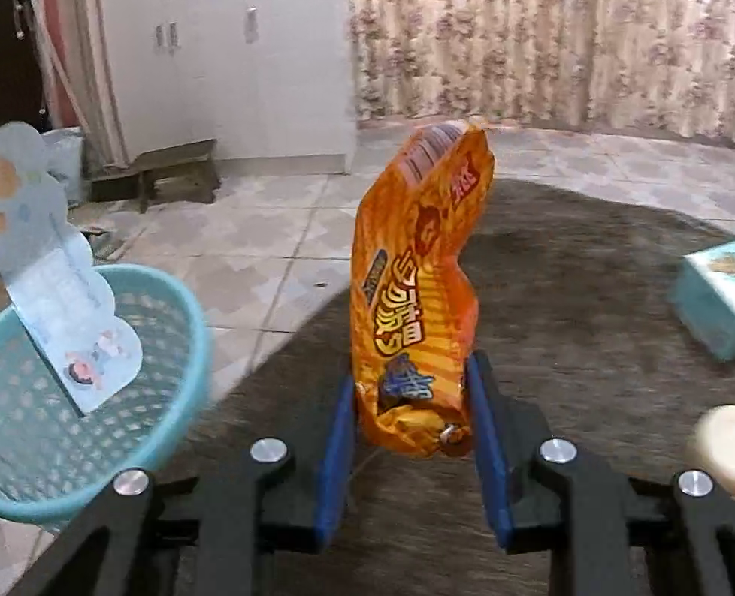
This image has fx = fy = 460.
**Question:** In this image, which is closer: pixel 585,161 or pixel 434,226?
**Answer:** pixel 434,226

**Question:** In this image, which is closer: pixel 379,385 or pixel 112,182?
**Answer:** pixel 379,385

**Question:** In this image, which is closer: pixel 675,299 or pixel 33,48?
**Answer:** pixel 675,299

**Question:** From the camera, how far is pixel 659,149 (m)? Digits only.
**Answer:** 1.92

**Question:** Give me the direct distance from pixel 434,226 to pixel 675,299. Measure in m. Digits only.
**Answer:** 0.26

